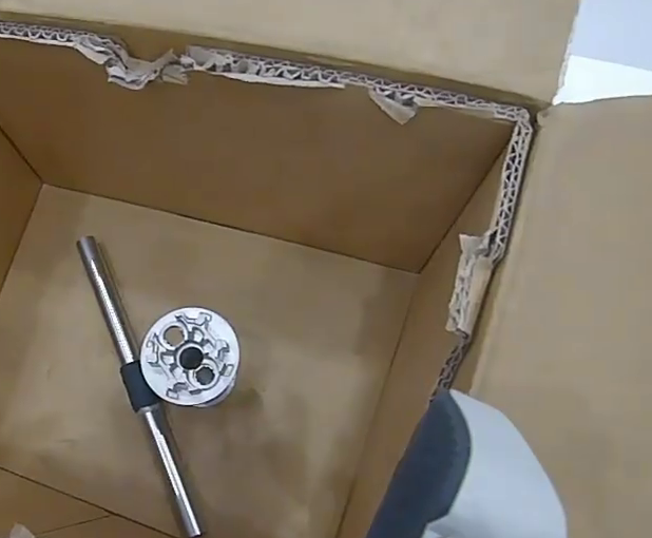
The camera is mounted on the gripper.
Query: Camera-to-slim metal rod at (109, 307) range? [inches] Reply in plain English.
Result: Maybe 13.2 in.
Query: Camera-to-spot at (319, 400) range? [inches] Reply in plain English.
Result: Maybe 13.3 in.
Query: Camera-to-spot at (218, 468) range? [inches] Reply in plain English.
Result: Maybe 12.4 in.
